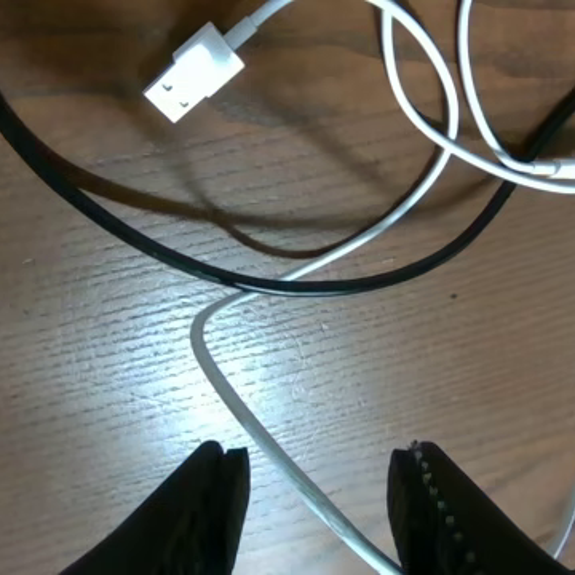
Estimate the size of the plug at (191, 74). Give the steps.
True span ≈ 2.5 cm
Edges: (156, 106), (227, 44)
Span in pixels = √((227 − 156)² + (106 − 44)²) = 94 px
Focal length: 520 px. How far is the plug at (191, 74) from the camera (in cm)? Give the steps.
Depth = focal length × true span ÷ span in pixels = 520 × 2.5 ÷ 94 = 13.8 cm
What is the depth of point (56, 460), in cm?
17.9
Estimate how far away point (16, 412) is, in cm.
16.7
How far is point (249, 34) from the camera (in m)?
0.142
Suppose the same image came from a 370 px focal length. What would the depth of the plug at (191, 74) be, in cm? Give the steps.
Depth = focal length × true span ÷ span in pixels = 370 × 2.5 ÷ 94 = 9.8 cm
